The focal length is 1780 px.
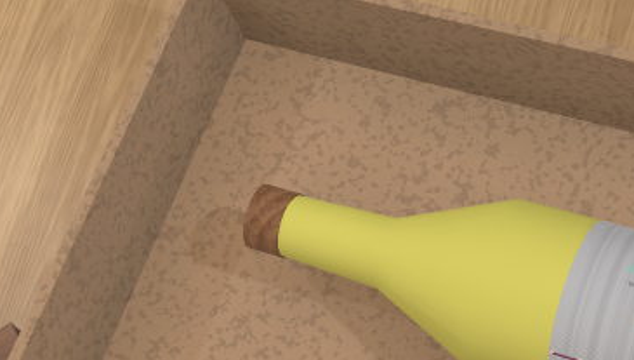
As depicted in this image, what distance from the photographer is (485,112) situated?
0.840 metres

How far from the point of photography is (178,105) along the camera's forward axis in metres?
0.841

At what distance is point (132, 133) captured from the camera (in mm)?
807

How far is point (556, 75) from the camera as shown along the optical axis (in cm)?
79.2

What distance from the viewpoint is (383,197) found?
835mm

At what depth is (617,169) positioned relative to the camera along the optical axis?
0.811 metres

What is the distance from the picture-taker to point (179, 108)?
2.768 ft

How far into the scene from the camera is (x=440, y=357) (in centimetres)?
79.5
